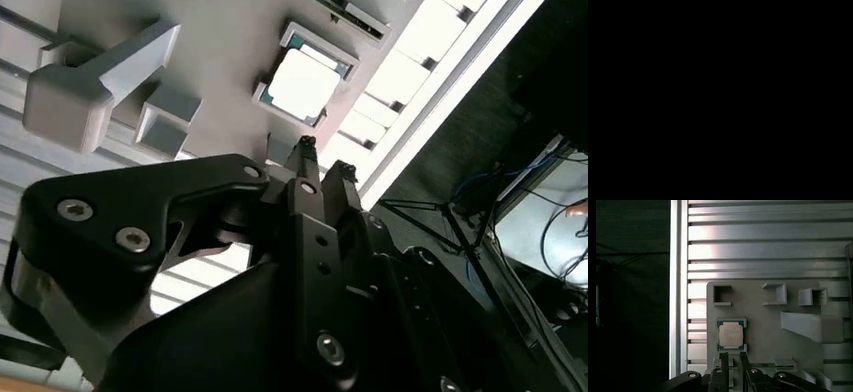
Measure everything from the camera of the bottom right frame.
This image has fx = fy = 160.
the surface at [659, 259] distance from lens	1.201 metres.
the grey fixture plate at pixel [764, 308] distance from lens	0.305 metres.
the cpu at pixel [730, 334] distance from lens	0.289 metres.
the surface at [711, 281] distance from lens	0.312 metres.
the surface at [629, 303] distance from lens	1.186 metres.
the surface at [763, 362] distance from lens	0.298 metres.
